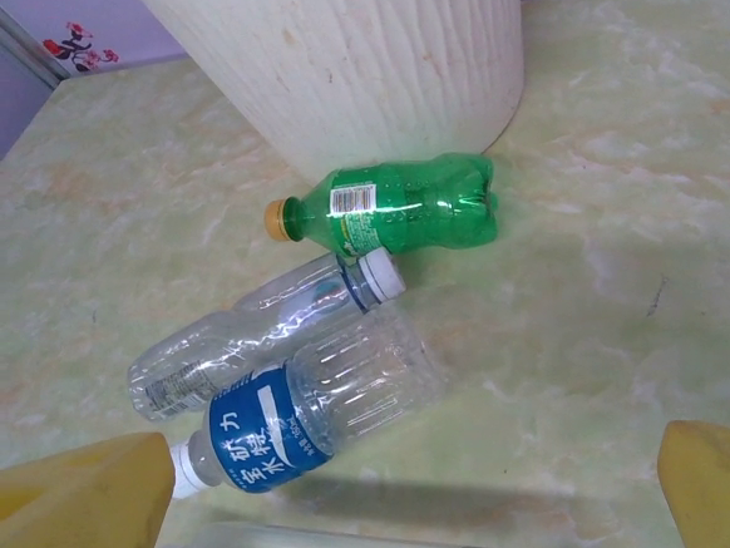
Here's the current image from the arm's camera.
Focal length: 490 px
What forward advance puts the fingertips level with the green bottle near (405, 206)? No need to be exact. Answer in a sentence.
The forward offset of the green bottle near (405, 206) from the gripper's fingertips along the tool axis is 22 centimeters.
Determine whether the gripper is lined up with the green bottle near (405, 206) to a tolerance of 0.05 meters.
yes
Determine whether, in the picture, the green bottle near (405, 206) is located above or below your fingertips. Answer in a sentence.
In the picture, the green bottle near (405, 206) is above the fingertips.
